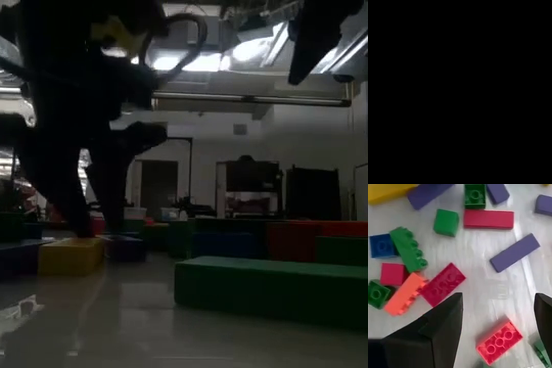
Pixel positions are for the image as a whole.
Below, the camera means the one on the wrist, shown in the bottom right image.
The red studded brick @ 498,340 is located 6.9 in from the end effector's fingertips.
